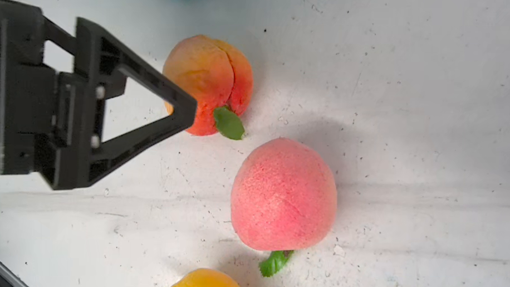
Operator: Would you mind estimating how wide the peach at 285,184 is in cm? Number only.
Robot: 6.7
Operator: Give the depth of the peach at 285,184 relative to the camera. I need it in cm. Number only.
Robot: 22.8
